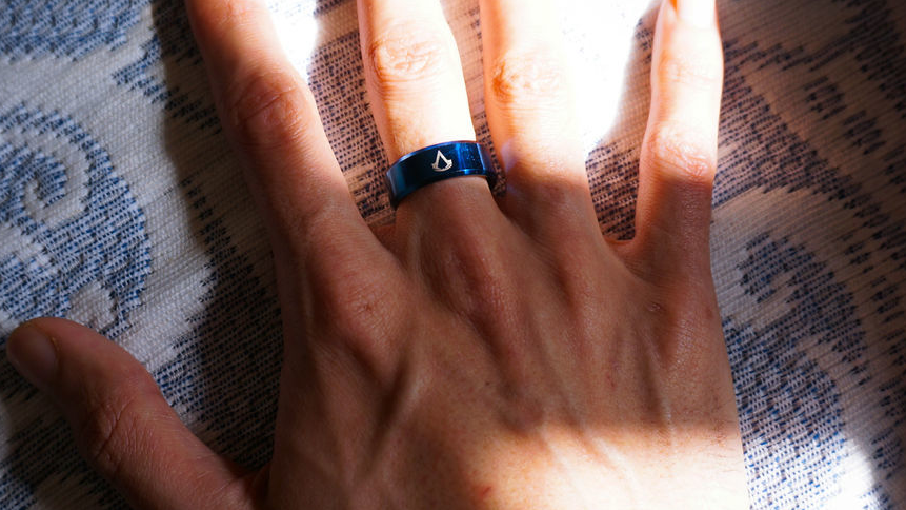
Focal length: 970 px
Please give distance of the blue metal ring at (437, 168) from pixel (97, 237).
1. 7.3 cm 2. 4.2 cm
1. 7.3 cm
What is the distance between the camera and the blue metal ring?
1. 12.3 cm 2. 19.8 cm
2. 19.8 cm
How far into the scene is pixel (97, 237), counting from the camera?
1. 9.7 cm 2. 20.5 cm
2. 20.5 cm
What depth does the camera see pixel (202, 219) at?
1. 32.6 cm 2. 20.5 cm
2. 20.5 cm
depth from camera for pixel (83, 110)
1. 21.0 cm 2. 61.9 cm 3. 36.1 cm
1. 21.0 cm
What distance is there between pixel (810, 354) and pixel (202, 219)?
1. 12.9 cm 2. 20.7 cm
1. 12.9 cm
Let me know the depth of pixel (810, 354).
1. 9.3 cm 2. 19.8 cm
2. 19.8 cm
